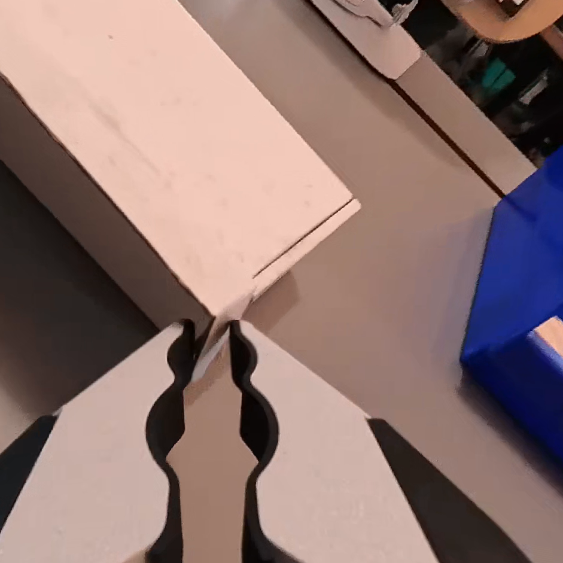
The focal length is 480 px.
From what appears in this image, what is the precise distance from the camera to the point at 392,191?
42.0 centimetres

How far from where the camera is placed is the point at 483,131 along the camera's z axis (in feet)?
2.171

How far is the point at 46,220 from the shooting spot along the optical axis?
200 mm

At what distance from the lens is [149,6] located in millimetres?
231

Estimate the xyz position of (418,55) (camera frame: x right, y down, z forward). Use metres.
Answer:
(0.150, -0.251, 0.652)

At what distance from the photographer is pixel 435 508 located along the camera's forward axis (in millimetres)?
75

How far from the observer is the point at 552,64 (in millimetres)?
1672

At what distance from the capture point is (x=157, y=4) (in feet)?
0.778

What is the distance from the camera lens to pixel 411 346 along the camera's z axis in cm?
31.6

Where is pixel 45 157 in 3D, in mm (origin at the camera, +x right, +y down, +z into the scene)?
(-91, -45, 182)

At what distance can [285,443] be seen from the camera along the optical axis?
8.5 cm

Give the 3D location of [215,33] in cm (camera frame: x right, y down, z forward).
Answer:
(-5.3, -17.3, 38.4)
